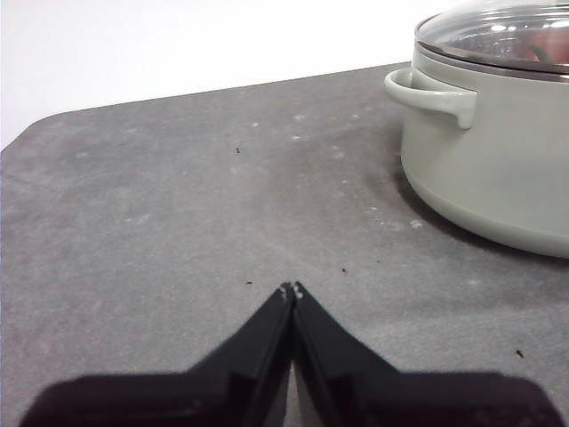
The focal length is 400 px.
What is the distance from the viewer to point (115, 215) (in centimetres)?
40.9

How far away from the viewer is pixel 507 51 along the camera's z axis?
14.90 inches

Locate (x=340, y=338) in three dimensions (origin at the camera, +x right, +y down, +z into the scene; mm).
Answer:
(11, 28, 92)

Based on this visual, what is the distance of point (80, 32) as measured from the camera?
0.653 m

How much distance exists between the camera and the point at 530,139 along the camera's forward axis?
0.249 m

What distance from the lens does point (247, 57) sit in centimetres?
72.8

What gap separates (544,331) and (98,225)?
0.378 m

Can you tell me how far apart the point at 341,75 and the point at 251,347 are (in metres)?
0.720

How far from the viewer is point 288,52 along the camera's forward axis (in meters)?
0.739

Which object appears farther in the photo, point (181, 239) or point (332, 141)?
point (332, 141)

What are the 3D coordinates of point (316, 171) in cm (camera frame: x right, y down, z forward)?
(2.8, -4.7, 44.7)

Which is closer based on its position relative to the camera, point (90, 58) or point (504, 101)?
point (504, 101)

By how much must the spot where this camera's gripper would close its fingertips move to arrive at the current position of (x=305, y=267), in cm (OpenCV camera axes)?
(1.1, 1.5, 18.4)

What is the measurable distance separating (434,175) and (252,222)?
16.4 cm

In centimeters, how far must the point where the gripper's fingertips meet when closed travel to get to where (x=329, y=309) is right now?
15.3

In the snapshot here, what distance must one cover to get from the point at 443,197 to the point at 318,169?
0.161 meters

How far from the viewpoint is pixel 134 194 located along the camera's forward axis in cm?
44.1

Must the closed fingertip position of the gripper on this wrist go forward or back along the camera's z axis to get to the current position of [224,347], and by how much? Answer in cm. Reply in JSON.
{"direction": "back", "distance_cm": 4.4}

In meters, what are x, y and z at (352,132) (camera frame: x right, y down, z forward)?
(0.080, -0.107, 0.525)

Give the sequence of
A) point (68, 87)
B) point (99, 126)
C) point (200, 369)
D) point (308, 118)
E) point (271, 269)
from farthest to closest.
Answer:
point (68, 87) > point (99, 126) > point (308, 118) > point (271, 269) > point (200, 369)

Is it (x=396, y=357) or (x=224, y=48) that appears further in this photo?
(x=224, y=48)

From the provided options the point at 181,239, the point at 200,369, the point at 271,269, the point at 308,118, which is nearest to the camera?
the point at 200,369

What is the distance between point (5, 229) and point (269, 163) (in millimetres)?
281

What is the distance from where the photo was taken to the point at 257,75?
0.748m

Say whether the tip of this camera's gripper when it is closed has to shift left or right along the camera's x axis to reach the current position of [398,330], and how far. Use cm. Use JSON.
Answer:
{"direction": "right", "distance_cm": 6.9}

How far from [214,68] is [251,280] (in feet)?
1.742

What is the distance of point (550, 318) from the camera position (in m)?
0.253
